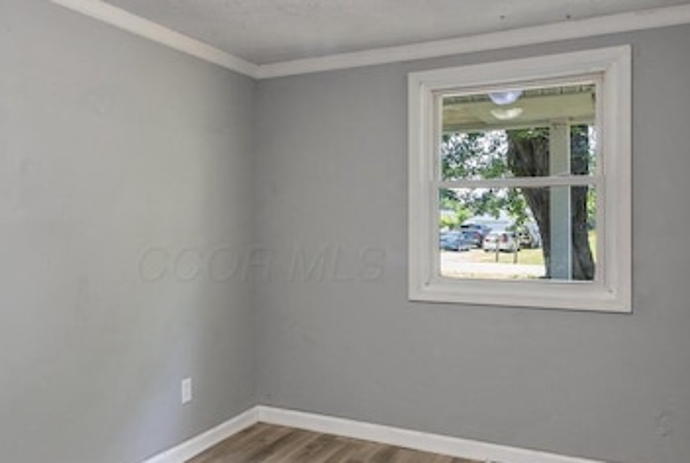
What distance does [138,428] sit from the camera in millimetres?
2990

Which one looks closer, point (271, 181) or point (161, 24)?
point (161, 24)

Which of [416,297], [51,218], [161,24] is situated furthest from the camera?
[416,297]

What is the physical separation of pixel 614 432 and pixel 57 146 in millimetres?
3016

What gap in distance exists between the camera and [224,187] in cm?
374

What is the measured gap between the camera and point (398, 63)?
374cm

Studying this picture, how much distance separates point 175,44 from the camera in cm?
329

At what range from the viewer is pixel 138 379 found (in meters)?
3.00

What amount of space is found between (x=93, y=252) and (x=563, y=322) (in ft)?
7.87

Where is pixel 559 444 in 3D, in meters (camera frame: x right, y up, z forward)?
(1.11, -1.12, 3.41)

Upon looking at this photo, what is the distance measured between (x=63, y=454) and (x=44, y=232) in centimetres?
97

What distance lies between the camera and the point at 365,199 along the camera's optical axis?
3.82m

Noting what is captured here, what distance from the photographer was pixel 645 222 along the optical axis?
3.28 meters

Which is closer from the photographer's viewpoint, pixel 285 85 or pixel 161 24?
pixel 161 24

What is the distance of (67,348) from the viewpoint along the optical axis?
258 cm

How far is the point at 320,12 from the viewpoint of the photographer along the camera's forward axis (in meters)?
3.07

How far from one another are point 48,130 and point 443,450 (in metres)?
2.69

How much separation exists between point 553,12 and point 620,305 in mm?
1462

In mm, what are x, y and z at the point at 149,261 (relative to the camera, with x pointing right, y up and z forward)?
(-1006, -157, 3106)

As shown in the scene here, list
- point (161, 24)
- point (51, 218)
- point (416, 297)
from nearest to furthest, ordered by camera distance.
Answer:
point (51, 218) < point (161, 24) < point (416, 297)

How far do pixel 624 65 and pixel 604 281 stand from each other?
1.07 m

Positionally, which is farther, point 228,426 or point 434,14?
point 228,426

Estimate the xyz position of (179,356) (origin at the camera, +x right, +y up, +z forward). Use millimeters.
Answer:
(-913, -684, 3315)
